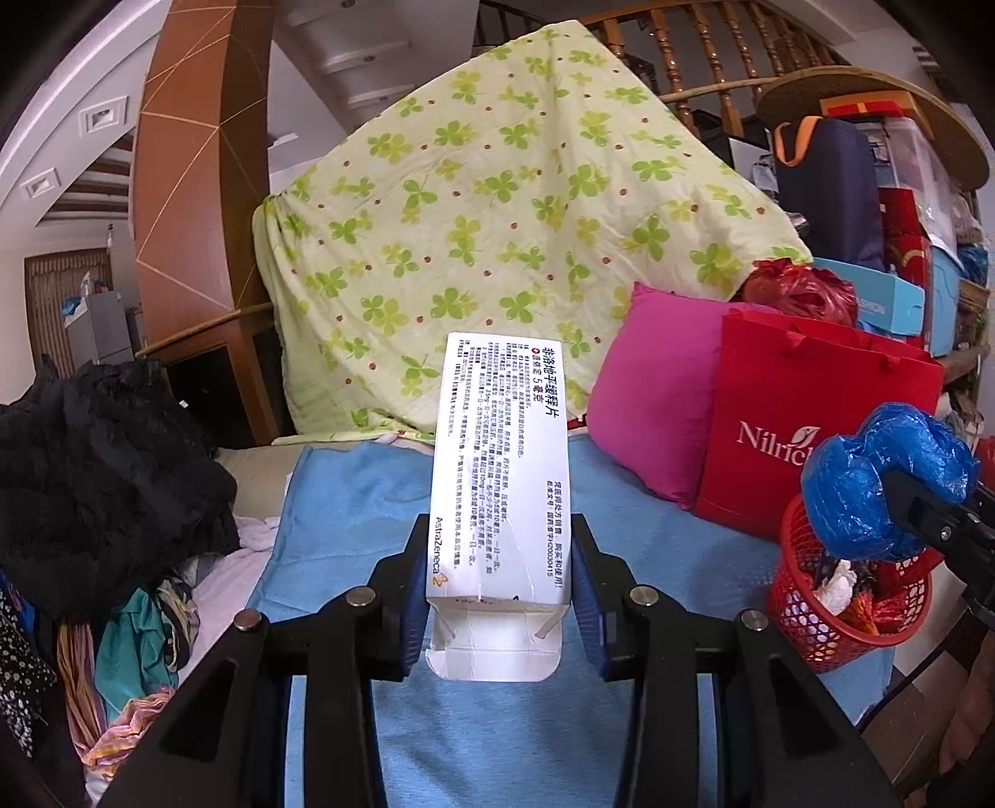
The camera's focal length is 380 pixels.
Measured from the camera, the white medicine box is 11.4 cm away.
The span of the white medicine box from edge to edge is 4.1 cm.
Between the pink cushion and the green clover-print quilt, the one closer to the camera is the pink cushion.
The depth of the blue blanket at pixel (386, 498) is 72.5 cm.
